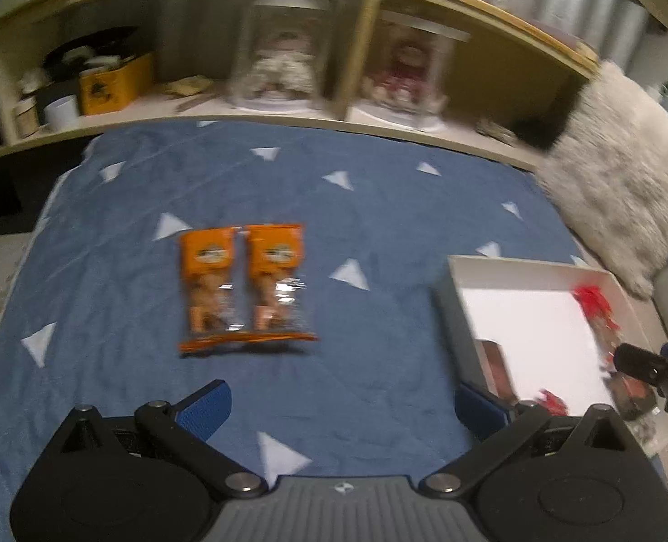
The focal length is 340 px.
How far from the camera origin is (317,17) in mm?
454

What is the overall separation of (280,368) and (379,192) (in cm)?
27.7

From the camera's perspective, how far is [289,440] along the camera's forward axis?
0.24 meters

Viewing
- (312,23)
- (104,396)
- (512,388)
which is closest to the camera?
(104,396)

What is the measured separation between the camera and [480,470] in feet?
0.19

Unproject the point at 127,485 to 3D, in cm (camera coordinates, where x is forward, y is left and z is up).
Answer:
(4.8, 4.2, -4.1)

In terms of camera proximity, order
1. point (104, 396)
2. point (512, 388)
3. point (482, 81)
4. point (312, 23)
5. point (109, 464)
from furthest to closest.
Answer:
point (482, 81)
point (312, 23)
point (512, 388)
point (104, 396)
point (109, 464)

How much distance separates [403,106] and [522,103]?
461 mm

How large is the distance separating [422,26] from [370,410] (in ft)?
1.87

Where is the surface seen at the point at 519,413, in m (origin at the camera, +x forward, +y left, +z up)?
(0.085, -0.057, -0.042)

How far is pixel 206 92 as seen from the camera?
0.58m

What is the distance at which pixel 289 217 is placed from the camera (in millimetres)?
380

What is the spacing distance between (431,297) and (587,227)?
0.42m

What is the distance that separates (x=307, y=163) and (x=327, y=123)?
14.0cm

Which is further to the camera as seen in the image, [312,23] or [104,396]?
[312,23]

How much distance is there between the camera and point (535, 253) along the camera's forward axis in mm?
448

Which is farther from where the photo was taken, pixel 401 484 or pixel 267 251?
pixel 267 251

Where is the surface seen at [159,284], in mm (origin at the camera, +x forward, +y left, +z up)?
(290, 165, -10)

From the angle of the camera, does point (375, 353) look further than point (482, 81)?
No

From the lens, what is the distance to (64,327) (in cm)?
23.0

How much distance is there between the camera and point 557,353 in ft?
1.11

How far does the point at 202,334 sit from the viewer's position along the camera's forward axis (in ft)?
0.83

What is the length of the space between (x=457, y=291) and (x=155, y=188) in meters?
0.36
